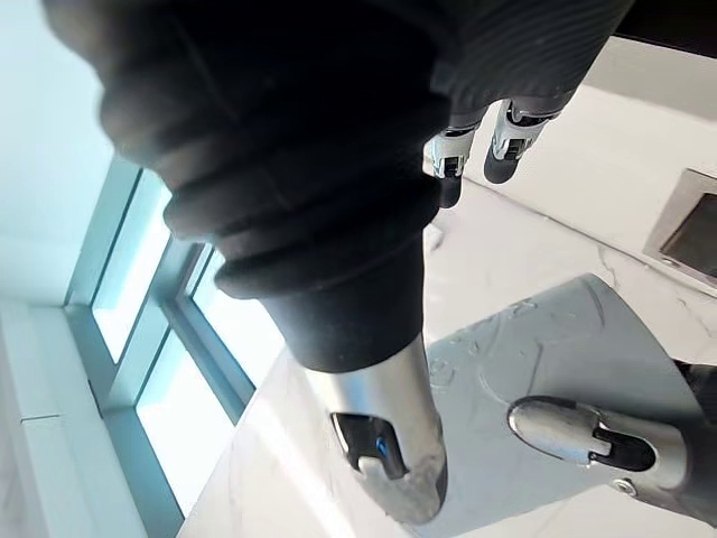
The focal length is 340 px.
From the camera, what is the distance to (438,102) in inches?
2.28

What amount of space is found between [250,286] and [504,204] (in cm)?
68.7

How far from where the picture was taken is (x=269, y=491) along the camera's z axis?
29.60 inches

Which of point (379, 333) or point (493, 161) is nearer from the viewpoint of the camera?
point (379, 333)

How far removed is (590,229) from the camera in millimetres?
460

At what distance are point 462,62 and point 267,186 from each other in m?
0.050

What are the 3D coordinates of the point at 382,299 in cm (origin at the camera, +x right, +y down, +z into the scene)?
(0.6, 0.3, 6.3)

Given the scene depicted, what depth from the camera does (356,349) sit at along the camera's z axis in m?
0.066

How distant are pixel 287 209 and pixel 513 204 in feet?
2.126

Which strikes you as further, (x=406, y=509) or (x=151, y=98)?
(x=406, y=509)

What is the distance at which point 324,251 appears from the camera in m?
0.053

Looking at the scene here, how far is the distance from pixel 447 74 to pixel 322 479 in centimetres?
76.6

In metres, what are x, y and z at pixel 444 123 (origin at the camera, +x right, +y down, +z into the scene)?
(0.017, -0.029, 0.061)

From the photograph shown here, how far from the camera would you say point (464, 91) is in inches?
3.29

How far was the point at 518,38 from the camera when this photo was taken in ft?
0.222

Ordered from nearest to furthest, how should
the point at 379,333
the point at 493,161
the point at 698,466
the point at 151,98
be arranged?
the point at 151,98 → the point at 379,333 → the point at 698,466 → the point at 493,161

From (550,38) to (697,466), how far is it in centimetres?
13.7

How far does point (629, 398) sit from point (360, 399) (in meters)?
0.122

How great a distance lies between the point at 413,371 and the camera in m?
0.075

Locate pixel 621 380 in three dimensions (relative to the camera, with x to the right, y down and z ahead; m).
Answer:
(0.107, 0.038, 0.133)

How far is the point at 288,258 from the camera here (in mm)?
53

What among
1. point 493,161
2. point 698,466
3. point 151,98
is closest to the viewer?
point 151,98
